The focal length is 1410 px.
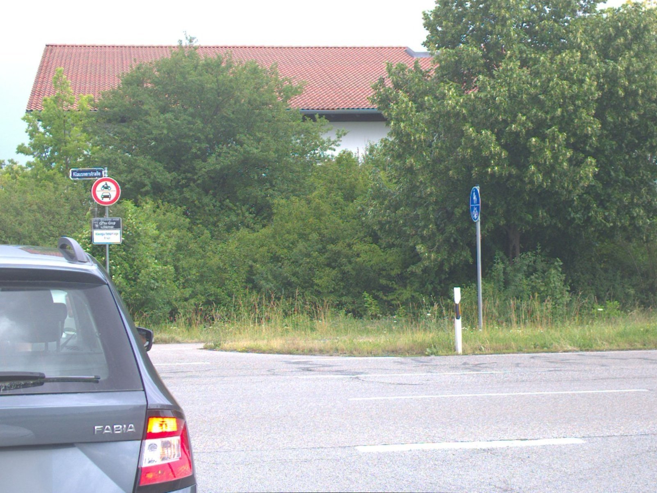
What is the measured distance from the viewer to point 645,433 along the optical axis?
418 inches

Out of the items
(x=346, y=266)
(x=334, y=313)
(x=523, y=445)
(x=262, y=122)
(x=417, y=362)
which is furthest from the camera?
(x=262, y=122)

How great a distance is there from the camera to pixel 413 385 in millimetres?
15788

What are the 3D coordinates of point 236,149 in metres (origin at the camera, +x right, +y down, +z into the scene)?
(-2.37, -2.49, 36.28)

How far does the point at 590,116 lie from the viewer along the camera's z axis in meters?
28.6

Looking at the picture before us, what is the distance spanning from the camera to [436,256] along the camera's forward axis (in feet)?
97.9

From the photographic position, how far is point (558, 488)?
27.7ft

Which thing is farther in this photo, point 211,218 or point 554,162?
point 211,218

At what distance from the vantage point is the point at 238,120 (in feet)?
117

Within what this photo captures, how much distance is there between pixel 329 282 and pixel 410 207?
2775mm

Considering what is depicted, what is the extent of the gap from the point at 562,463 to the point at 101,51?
49.2 meters

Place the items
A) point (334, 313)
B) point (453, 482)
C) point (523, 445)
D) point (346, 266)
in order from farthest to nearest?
point (346, 266) → point (334, 313) → point (523, 445) → point (453, 482)

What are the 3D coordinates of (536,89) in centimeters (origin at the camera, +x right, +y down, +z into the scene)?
(424, -318, 2862)

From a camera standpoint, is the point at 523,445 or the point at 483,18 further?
the point at 483,18

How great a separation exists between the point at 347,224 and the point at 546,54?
20.0 feet

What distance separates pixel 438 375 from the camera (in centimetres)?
1700

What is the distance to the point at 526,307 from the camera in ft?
96.4

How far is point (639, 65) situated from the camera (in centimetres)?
2890

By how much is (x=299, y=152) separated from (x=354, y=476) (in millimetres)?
30472

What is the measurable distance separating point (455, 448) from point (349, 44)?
5030cm

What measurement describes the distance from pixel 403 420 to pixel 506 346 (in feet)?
33.3

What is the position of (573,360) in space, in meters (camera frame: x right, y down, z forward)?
(3.40, 1.58, 19.55)

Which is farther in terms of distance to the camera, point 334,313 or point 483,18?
point 483,18
